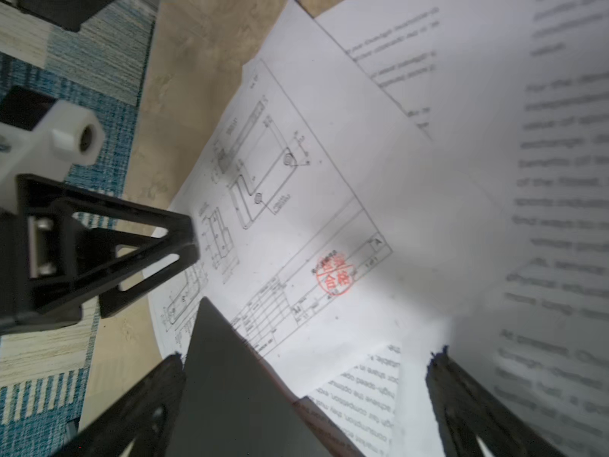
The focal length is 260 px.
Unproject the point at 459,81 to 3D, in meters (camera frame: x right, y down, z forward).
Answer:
(0.067, -0.059, 0.109)

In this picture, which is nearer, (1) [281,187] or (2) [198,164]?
(1) [281,187]

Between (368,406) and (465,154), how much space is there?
116 mm

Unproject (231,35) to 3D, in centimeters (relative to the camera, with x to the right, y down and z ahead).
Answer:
(-6.7, -16.4, 23.3)

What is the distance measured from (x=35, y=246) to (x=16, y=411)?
0.547 meters

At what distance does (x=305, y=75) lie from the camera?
167 mm

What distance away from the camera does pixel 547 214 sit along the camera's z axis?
89mm

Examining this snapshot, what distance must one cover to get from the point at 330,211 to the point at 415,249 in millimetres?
50

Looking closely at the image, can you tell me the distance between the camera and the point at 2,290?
0.119m

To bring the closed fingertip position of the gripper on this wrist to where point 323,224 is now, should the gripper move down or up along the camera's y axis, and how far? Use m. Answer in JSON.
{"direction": "up", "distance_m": 0.052}

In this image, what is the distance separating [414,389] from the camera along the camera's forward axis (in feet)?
0.367

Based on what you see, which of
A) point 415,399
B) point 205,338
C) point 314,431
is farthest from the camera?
point 205,338

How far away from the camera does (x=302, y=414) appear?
14.9 cm

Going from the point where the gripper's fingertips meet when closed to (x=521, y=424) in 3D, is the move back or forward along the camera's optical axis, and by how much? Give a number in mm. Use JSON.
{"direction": "back", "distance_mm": 32}

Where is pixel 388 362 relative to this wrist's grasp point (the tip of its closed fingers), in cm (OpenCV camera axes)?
(3.9, 0.9, 2.5)

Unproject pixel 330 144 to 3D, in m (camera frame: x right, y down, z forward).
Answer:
(0.015, -0.046, 0.150)

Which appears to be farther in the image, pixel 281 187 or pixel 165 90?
pixel 165 90

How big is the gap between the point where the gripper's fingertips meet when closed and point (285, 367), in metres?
0.073

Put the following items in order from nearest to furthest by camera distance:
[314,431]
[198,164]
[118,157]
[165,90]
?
[314,431]
[198,164]
[165,90]
[118,157]

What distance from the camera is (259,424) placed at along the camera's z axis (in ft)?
0.553

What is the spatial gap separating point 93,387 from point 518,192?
575 mm

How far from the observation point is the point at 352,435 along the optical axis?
129 millimetres

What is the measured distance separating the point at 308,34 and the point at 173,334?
0.884ft

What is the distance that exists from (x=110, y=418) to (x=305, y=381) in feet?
0.341

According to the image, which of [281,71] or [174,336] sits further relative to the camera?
[174,336]

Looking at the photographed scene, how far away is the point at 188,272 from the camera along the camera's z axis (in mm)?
247

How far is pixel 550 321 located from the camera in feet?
0.284
